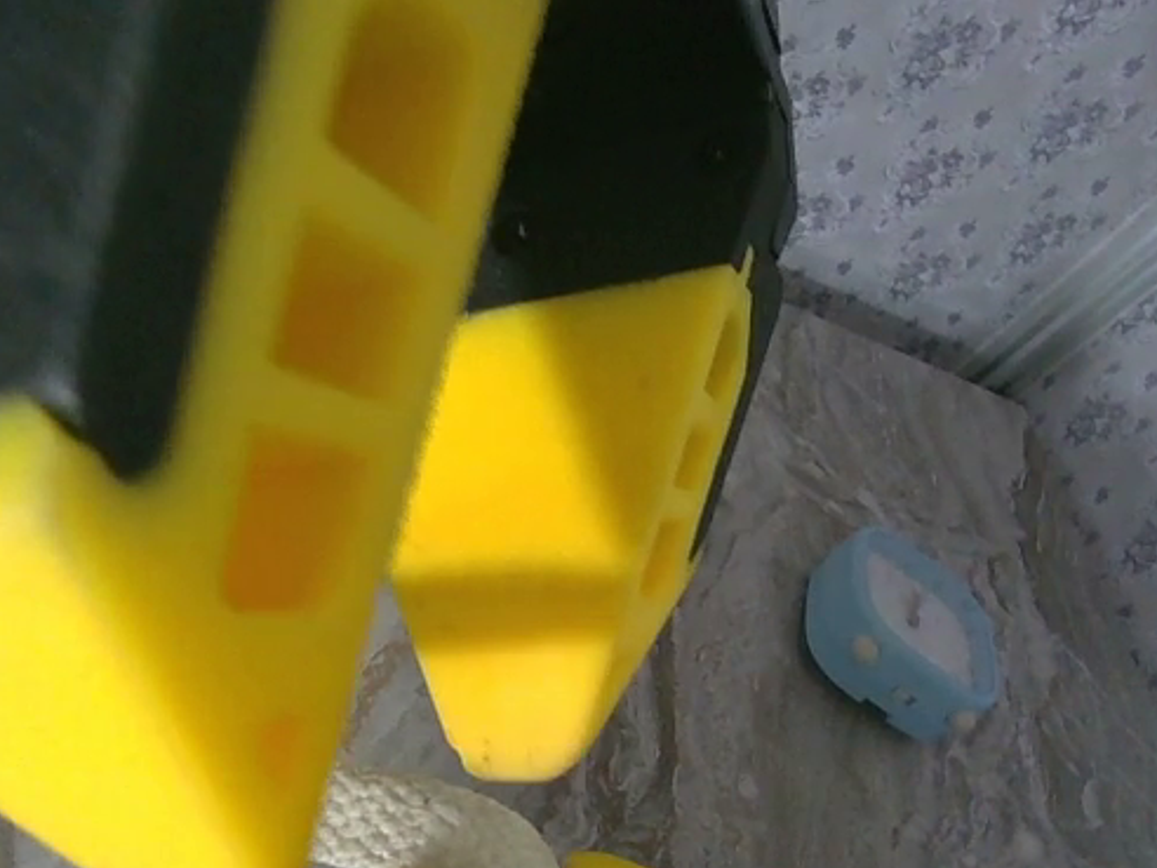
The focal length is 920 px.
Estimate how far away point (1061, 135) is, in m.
0.599
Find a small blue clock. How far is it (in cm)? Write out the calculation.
Position in the image: (897, 624)
Edges: (815, 571), (994, 701)
Size in the image = sqrt((994 - 815)**2 + (701 - 571)**2) = 221 px
Actual size ~ 10.1 cm
Depth = focal length * actual size / size in the image = 920 * 10.1 / 221 = 42.0 cm
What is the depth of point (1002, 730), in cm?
49.3
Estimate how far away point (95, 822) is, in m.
0.054
